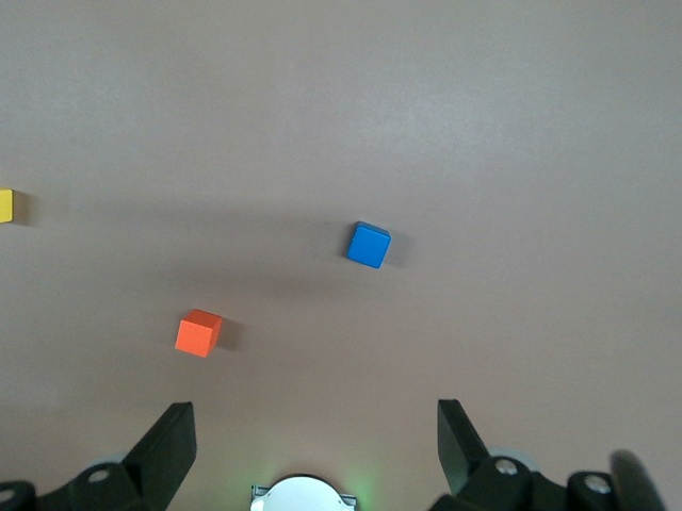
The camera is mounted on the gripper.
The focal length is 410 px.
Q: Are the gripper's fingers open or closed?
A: Open
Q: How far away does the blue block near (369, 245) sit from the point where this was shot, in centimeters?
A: approximately 57.7cm
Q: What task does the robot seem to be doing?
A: It seems to be getting ready to pick up small coloured blocks from a flat surface.
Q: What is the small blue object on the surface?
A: A blue block
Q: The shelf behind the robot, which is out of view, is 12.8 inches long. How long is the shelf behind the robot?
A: The shelf behind the robot is 12.8 inches long.
